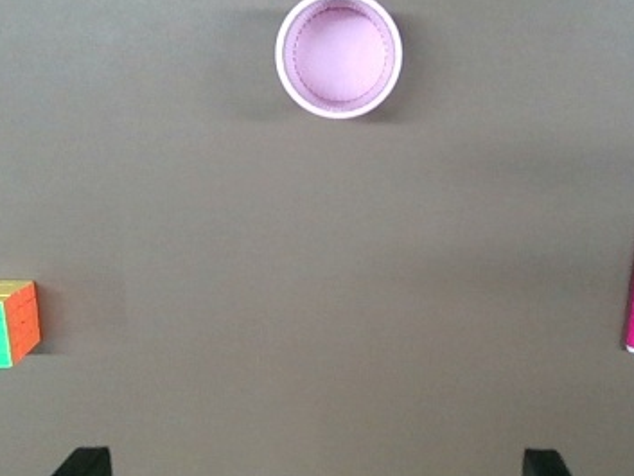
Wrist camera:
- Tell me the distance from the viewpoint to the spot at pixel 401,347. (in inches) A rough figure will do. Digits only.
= 26
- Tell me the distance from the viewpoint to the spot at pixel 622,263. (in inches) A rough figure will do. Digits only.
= 24
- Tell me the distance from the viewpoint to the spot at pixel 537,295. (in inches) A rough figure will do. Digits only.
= 25
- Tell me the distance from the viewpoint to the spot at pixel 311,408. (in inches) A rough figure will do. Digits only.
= 26
